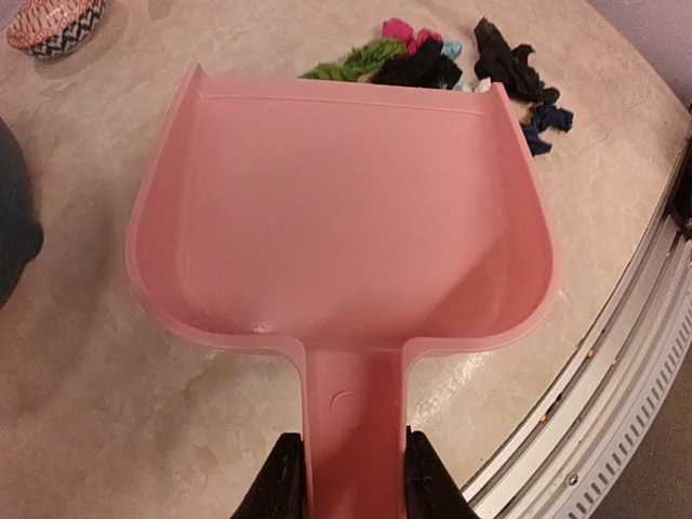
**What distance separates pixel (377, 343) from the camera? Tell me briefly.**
Looks like 12.7cm.

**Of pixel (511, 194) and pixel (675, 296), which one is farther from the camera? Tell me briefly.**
Pixel (675, 296) is further.

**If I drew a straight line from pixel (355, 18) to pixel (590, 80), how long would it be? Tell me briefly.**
approx 28.4cm

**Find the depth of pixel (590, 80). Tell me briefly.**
Its depth is about 35.4cm.

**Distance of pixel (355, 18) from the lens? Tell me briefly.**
Somewhere near 32.6cm.

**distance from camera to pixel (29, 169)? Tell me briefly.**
I'd say 25.2cm.

